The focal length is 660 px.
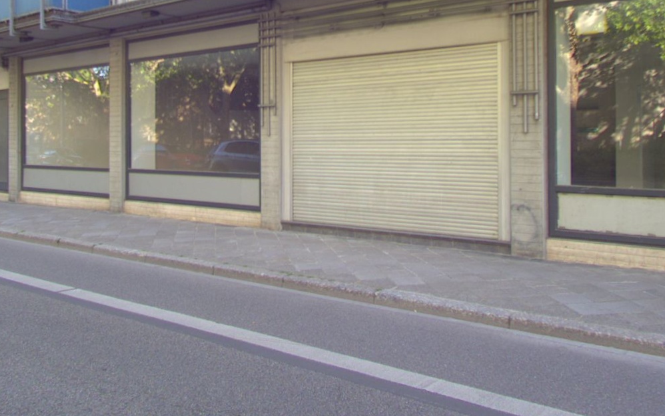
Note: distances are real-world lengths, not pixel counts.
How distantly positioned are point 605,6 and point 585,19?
0.26 m

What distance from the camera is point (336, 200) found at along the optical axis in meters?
9.99

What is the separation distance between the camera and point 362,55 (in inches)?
376

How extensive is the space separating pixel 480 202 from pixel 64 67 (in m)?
9.61

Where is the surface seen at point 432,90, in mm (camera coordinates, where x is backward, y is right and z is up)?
(-8949, 1311, 1526)

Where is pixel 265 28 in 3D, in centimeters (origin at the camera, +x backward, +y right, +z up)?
(-1023, -105, 275)

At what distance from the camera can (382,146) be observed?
31.1ft

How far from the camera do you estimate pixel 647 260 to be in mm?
7704

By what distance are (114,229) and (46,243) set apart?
1142 mm

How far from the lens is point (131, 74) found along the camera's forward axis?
41.2ft

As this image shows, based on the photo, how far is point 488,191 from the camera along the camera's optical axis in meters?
8.66

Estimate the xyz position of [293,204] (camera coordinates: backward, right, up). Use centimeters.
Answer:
(-1042, -62, 6)

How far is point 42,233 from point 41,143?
550 cm

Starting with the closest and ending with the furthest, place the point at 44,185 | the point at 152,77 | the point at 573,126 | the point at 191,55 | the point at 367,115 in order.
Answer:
1. the point at 573,126
2. the point at 367,115
3. the point at 191,55
4. the point at 152,77
5. the point at 44,185

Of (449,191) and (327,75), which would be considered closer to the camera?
(449,191)

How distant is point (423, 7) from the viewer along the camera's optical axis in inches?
348

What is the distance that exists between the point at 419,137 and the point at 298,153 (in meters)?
2.09

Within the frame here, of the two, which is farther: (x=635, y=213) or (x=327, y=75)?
(x=327, y=75)

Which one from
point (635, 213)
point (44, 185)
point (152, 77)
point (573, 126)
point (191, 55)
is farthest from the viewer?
point (44, 185)

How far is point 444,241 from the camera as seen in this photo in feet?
29.5

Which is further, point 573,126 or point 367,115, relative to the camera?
point 367,115

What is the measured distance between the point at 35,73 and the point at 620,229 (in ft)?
40.9

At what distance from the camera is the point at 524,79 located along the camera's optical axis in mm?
8161
